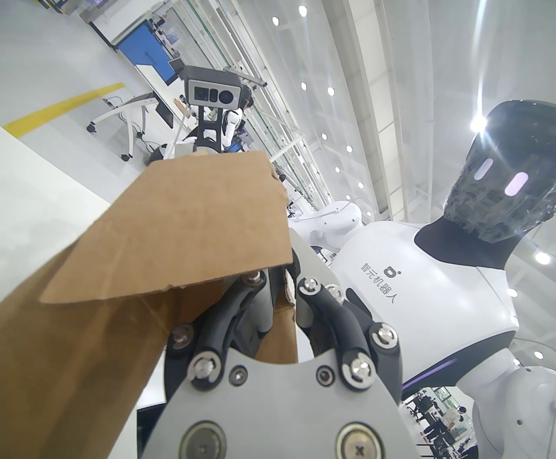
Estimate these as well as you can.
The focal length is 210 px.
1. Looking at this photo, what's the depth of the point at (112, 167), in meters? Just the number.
1.843
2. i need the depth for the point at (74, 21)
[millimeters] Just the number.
2967
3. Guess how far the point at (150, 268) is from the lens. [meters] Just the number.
0.070
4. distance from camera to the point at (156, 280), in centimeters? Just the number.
6.7
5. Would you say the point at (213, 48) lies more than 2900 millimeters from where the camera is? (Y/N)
Y.
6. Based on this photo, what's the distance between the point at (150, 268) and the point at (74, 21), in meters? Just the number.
5.750
